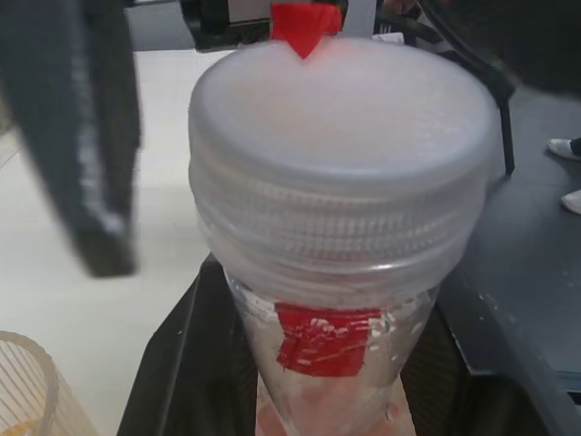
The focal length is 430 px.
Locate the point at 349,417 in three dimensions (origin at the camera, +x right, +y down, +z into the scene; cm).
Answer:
(1.0, 3.4, 7.4)

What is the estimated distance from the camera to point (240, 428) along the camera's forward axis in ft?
0.202

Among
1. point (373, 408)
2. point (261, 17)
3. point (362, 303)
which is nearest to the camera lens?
point (362, 303)

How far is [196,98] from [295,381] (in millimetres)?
44

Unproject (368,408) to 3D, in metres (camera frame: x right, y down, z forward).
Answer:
(0.013, 0.032, 0.074)

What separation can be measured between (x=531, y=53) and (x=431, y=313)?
0.047 meters

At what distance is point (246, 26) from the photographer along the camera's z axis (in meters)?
0.105

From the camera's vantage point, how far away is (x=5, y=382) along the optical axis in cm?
15.3

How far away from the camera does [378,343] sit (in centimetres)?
5.9

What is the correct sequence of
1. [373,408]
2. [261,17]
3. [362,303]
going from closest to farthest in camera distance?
[362,303] < [373,408] < [261,17]

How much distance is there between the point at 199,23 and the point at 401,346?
86 mm

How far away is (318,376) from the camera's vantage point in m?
0.063

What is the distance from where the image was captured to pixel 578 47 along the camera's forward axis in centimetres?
6.4

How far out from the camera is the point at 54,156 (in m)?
0.059

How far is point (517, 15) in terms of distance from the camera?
7.1 centimetres

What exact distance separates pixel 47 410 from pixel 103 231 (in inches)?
3.58

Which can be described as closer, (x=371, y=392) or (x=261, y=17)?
(x=371, y=392)

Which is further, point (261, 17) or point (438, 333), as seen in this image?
point (261, 17)

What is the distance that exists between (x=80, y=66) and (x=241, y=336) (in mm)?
45

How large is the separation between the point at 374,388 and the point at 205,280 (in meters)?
0.032

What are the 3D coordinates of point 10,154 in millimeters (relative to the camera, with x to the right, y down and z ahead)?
(-276, -62, 409)

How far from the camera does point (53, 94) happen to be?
0.058 m

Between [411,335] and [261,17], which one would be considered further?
[261,17]
